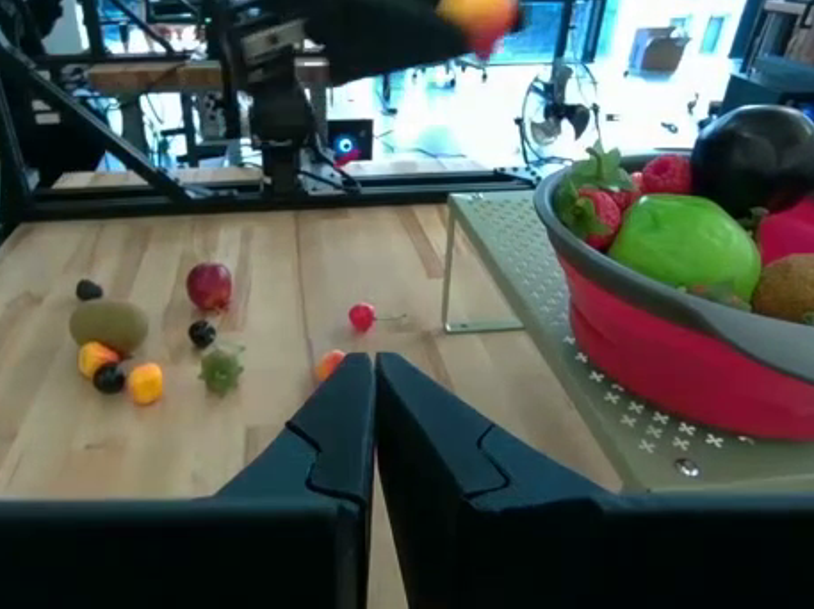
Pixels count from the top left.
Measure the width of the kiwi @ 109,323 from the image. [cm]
3.8 cm
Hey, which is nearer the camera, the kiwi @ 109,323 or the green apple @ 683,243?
the green apple
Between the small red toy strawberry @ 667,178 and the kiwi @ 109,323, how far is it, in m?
0.435 m
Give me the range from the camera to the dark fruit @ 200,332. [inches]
20.9 in
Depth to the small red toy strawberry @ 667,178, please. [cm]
28.8 cm
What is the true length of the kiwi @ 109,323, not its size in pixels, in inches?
2.7 in
